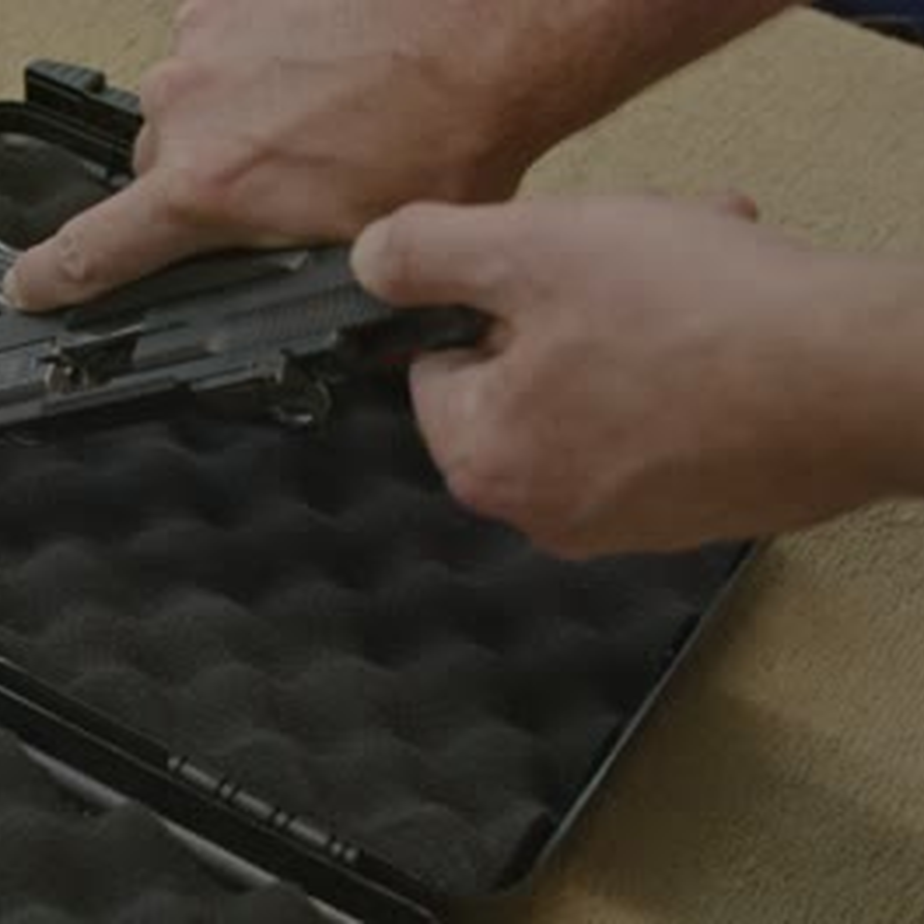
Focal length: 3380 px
Q1. In this picture, how far from the camera is the pistol at column 120, row 355? (Unit: meters)
A1. 0.844 meters

Q2. how far is it the pistol at column 120, row 355 to the case hinge at column 264, row 810
(Unit: meters)
A2. 0.122 meters

Q3. Distance of the case hinge at column 264, row 810 from camera < 0.51 meters? True or false?
A3. False

Q4. Let me check the distance from the point at column 173, row 561 to the point at column 498, row 309. (Unit: meters)
A4. 0.147 meters

Q5. Tell me the distance between the camera and the point at column 173, row 561. (Unit: meters)
A5. 0.871 meters

Q6. What's the camera's distance to the point at column 481, row 719? (Unit: meters)
A6. 0.839 meters

Q7. Has the point at column 572, row 372 got more than 2 meters of space between it and the camera? True or false?
A7. False

